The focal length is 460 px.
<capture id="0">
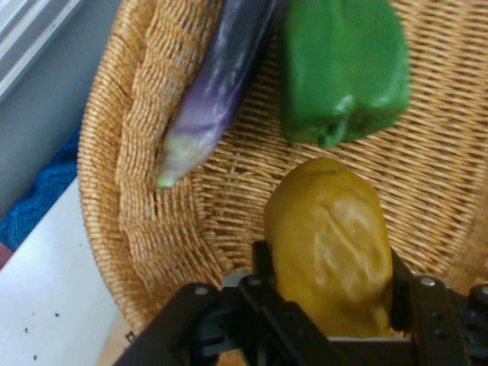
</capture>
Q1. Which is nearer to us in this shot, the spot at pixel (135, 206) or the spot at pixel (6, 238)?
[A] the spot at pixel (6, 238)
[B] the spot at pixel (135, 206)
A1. B

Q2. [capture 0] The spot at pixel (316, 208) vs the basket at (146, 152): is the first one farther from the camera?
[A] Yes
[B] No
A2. B

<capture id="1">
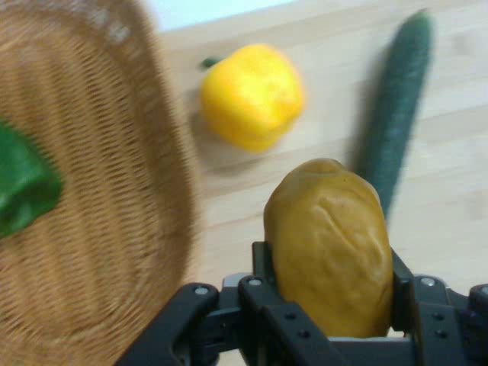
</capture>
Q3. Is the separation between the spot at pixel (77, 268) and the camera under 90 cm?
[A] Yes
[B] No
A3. A

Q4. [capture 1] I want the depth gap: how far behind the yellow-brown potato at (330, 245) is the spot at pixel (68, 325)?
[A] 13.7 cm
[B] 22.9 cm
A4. B

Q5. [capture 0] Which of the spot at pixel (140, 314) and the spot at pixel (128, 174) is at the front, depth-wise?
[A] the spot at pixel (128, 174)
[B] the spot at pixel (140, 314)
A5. B

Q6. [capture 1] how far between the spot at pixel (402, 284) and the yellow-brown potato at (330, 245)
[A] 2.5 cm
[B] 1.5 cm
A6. A

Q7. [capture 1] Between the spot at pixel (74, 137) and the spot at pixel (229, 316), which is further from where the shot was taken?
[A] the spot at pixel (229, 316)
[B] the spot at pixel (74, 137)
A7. B

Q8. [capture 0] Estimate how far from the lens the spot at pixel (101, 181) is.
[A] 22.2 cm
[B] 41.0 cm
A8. A

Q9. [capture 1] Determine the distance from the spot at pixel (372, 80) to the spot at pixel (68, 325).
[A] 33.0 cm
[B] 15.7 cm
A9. A

